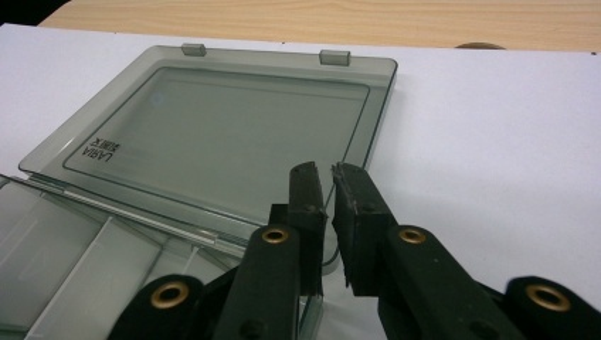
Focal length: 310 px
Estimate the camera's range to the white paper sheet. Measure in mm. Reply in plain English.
Approximately 160 mm.
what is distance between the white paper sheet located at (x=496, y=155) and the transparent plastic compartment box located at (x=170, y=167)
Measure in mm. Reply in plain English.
My estimate is 187 mm.
